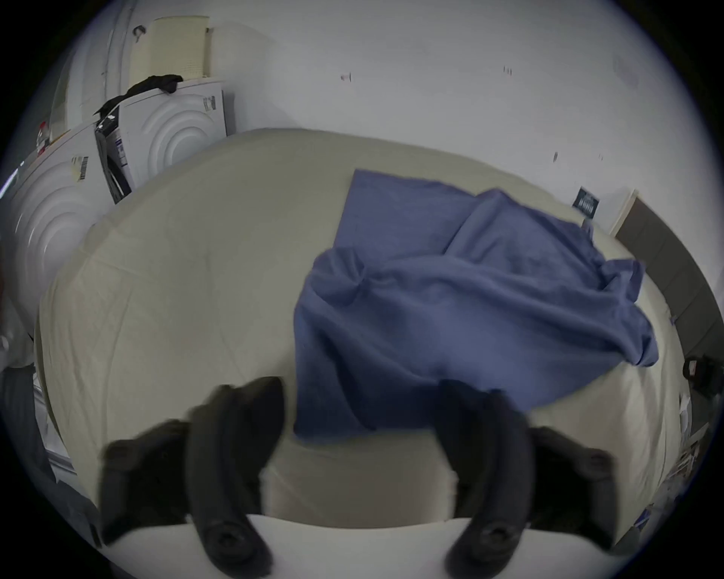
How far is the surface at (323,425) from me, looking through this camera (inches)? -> 4.4 in
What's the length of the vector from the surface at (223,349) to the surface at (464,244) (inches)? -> 9.6 in
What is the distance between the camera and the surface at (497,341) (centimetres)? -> 15.7 cm
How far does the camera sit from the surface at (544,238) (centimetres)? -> 26.1 cm
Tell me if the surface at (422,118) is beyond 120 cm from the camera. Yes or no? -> no
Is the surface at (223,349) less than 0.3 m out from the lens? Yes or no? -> yes
